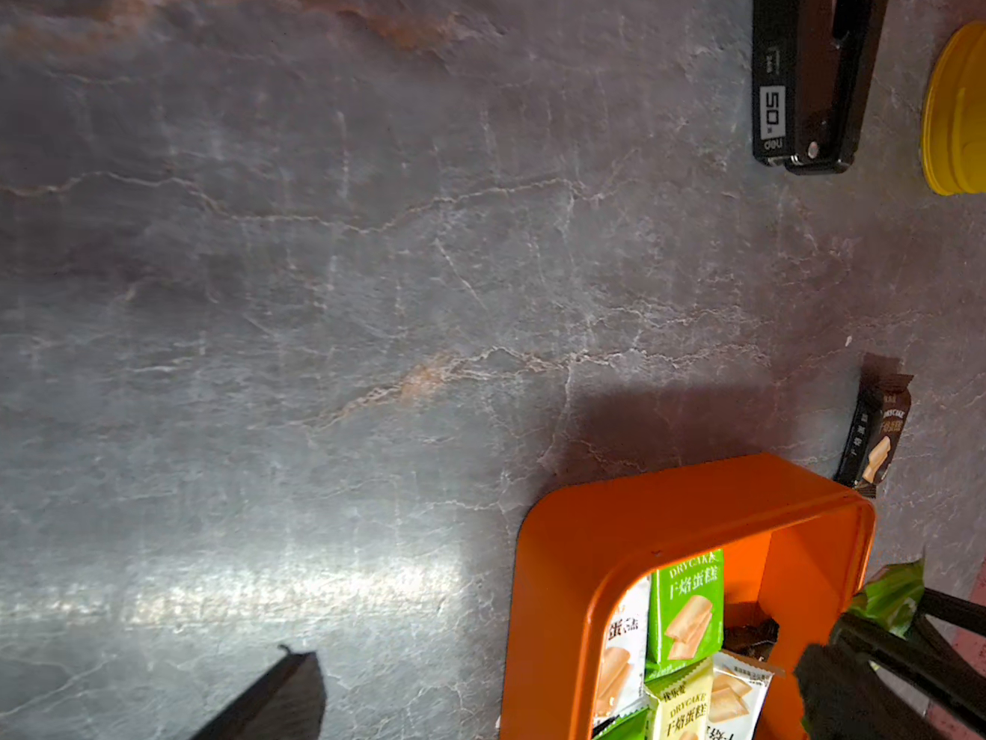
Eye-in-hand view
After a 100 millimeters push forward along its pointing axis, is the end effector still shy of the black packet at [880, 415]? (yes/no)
Yes

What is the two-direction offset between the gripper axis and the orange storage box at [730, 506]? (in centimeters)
Right 7.4 centimeters, then down 5.6 centimeters

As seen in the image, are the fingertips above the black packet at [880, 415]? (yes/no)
No

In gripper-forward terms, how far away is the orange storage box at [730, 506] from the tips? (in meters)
0.115 meters

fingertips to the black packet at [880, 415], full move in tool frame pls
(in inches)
Right 8.3 inches, then down 3.1 inches, then forward 9.1 inches

